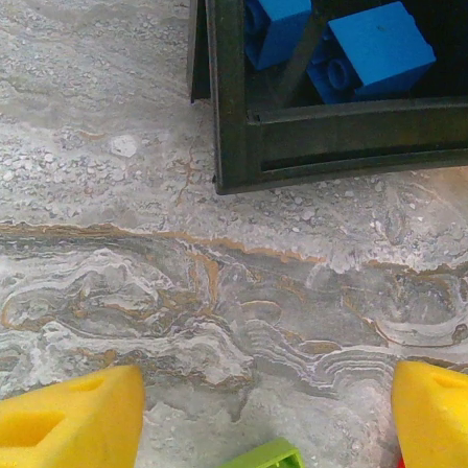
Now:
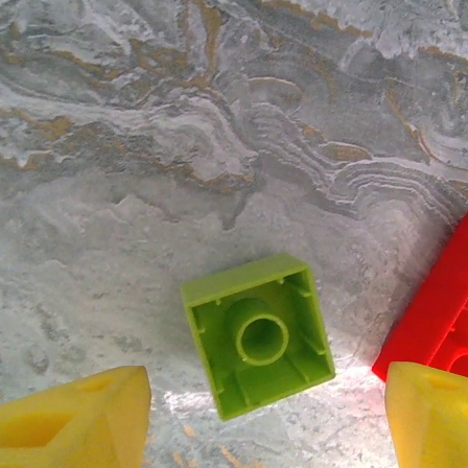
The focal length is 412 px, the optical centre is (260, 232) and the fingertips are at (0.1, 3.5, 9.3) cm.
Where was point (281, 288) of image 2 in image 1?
out of view
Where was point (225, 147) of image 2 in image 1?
[228, 356]
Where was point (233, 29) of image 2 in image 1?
[227, 272]
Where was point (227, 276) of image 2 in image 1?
[237, 463]
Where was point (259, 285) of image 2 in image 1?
out of view
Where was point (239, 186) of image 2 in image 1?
[241, 385]
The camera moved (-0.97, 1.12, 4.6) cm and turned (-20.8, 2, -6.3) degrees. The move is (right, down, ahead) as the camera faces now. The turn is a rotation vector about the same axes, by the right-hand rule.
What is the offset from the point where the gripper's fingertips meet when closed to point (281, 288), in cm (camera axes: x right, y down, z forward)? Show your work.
In image 1: out of view, so can't triangulate
Depth by eye: about 11.3 cm
Right of the camera = (x - centre x) * depth / focal length = (281 - 260) * 11.3 / 412 = 0.6 cm
Down from the camera = (y - centre y) * depth / focal length = (288 - 232) * 11.3 / 412 = 1.5 cm
From the fingertips = (right, down, depth) - fingertips = (0.6, 1.5, 11.3) - (0.1, 3.5, 9.3) = (0.5, -2.0, 2.0) cm
If I closed now, would that point be between the fingertips? no
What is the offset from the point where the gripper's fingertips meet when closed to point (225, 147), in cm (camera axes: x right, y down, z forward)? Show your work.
In image 1: (228, 356)
Lens distortion: small
With the camera's turn undone = (228, 356) rotated by (20.8, -2, 6.3) degrees = (210, 198)
Shift in y = 198 - 147 = 51 px
Pixels from centre = 198 - 232 = -34 px
Depth = (focal length * move down - pixels from centre * move ahead) / shift = (412 * 1.12 - (-34) * 4.6) / 51 = (461.44 - (-156.4)) / 51 = 617.84 / 51 = 12.1 cm
Right of the camera = (x - centre x) * depth / focal length = (225 - 260) * 12.1 / 412 = -1.0 cm
Down from the camera = (y - centre y) * depth / focal length = (147 - 232) * 12.1 / 412 = -2.5 cm
From the fingertips = (right, down, depth) - fingertips = (-1.0, -2.5, 12.1) - (0.1, 3.5, 9.3) = (-1.1, -6.0, 2.8) cm
If I closed now, would that point be between the fingertips? no
